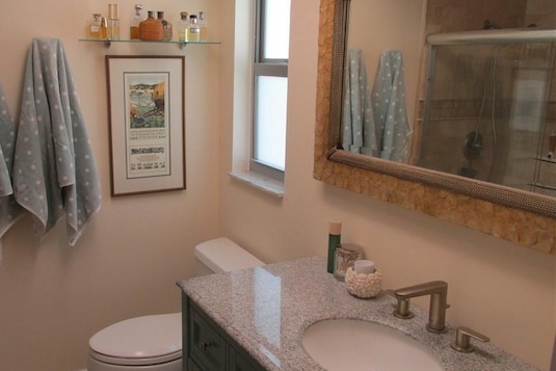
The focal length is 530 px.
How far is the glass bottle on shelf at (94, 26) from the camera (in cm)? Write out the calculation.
Endpoints: (94, 13), (93, 39)
True size ≈ 11.5 cm
Size in the image = √((94 - 93)² + (39 - 13)²) = 26 px
Depth = focal length × true size / size in the image = 530 × 11.5 / 26 = 234.4 cm
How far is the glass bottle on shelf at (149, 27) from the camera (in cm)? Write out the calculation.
Endpoints: (151, 10), (151, 41)
True size ≈ 13.7 cm
Size in the image = 41 - 10 = 31 px
Depth = focal length × true size / size in the image = 530 × 13.7 / 31 = 234.2 cm
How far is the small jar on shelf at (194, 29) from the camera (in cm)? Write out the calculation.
Endpoints: (194, 14), (194, 41)
True size ≈ 13.3 cm
Size in the image = 41 - 14 = 27 px
Depth = focal length × true size / size in the image = 530 × 13.3 / 27 = 261.1 cm
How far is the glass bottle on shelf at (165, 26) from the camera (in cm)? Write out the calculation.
Endpoints: (162, 11), (169, 41)
True size ≈ 14.3 cm
Size in the image = √((169 - 162)² + (41 - 11)²) = 31 px
Depth = focal length × true size / size in the image = 530 × 14.3 / 31 = 244.5 cm
